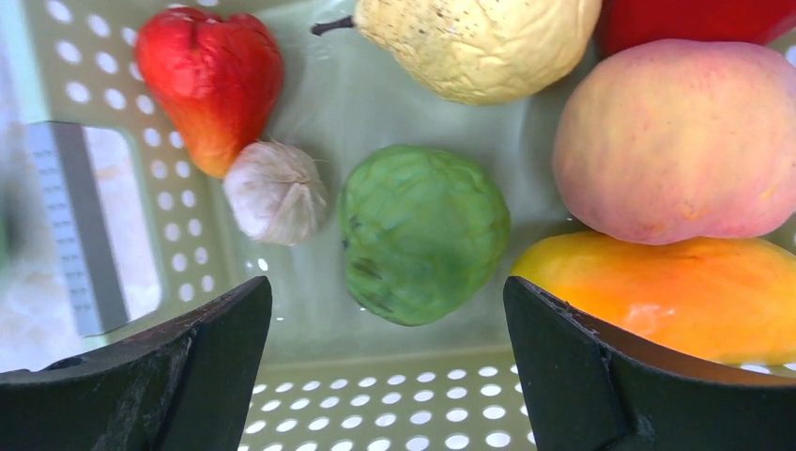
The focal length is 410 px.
Copying the photo's arrangement of the red fruit @ column 212, row 85 and the green fruit @ column 422, row 230 onto a shelf, which side would the red fruit @ column 212, row 85 occupy, left or right? left
If you were aiming the camera, would you swing it right or left to put the orange mango dead centre? right
Suppose the red fruit @ column 212, row 85 and the yellow pear trade spots. Would the red fruit @ column 212, row 85 then be the one farther right in the image? yes
In image terms, which way, right or left, should the gripper shift to go from the yellow pear over to the garlic bulb? left
Looking from the camera, where would a wedge on the orange mango stop it from drifting sideways into the garlic bulb, right or left? left
